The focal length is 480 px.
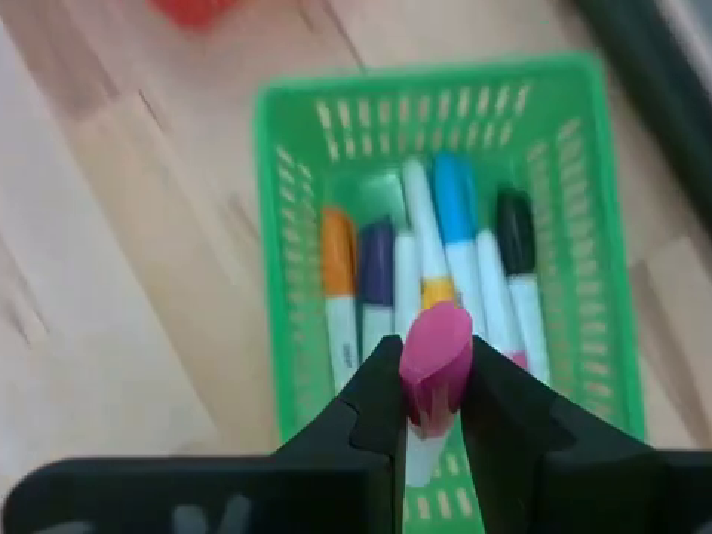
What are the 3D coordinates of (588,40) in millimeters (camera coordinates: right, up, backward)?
(104, 101, -208)

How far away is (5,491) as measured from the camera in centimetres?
21.1

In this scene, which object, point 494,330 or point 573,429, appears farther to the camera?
point 494,330

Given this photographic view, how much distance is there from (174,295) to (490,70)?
0.155 metres

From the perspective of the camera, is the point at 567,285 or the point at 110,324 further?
the point at 110,324

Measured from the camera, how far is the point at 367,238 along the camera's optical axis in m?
0.199

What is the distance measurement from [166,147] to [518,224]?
0.155 meters

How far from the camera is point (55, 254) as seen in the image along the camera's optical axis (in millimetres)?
216

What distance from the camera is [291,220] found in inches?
6.66

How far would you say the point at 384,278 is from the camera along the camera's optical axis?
196 mm

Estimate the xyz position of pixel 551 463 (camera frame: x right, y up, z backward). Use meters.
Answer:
(0.023, -0.023, -0.056)

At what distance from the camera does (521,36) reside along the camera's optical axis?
21.1 centimetres

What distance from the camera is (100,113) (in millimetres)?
218

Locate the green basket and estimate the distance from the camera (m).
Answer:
(291, 267), 0.165 m

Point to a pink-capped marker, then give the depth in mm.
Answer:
[435,364], 80 mm

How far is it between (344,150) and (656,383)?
0.166m

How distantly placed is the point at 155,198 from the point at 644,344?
0.223 metres

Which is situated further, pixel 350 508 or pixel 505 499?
pixel 505 499

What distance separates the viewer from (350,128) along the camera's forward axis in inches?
7.02
